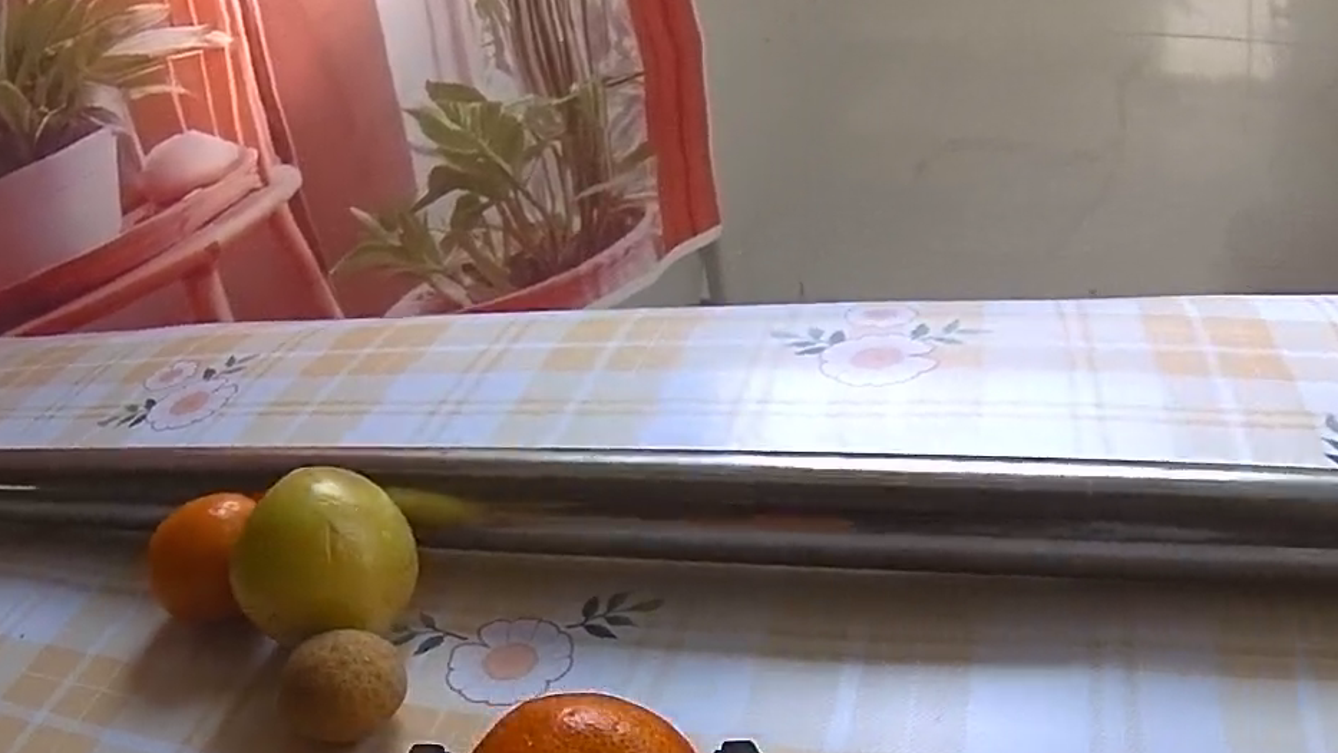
Scanning the photo from its left edge to its right, does the centre come after or before the yellow-green fruit at column 326, row 554?

after

With y growing downward, would a filter keeping objects whose y is greater than the y of the yellow-green fruit at column 326, row 554 keep the small brownish-yellow fruit at column 349, row 677?

yes

